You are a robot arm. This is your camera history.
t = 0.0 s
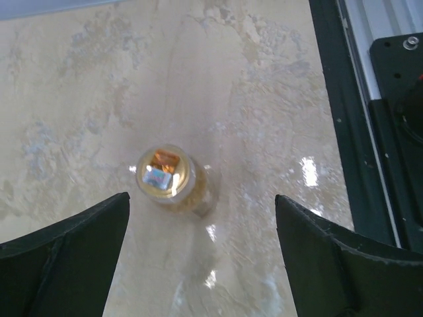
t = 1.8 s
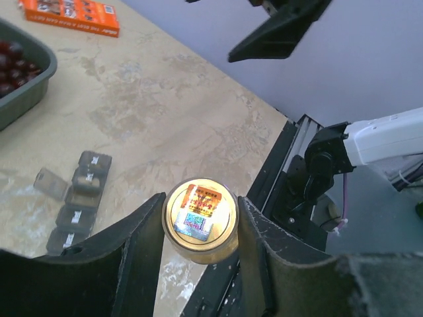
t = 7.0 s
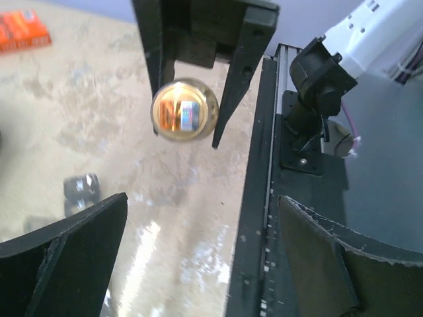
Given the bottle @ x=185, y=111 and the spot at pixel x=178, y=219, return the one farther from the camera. I think the spot at pixel x=178, y=219.
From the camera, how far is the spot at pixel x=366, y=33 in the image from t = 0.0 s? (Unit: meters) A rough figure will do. It's about 0.29 m away.
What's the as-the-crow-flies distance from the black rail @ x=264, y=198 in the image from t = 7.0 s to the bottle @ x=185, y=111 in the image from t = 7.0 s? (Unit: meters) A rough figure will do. Somewhere around 0.25 m.
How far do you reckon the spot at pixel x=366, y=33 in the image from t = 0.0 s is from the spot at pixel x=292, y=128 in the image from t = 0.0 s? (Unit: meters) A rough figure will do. 0.15 m
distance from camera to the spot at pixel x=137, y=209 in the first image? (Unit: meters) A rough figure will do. The camera is 0.27 m from the spot at pixel x=137, y=209 in the first image.
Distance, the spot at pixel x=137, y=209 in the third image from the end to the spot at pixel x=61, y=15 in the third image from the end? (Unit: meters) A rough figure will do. Just about 0.33 m.
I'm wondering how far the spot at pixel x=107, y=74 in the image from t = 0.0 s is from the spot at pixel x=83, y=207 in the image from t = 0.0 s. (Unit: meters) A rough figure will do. Around 0.17 m.
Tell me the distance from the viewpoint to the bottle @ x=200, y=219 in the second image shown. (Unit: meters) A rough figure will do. The bottle @ x=200, y=219 in the second image shown sits about 0.13 m away.
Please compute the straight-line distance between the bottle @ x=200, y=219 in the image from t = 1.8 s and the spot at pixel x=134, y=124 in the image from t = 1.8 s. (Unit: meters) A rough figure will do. The distance is about 0.36 m.
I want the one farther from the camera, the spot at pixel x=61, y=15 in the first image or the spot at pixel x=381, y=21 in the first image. The farther one is the spot at pixel x=61, y=15 in the first image.
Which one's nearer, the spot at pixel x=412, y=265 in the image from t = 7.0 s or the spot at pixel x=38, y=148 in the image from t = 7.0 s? It's the spot at pixel x=412, y=265 in the image from t = 7.0 s.
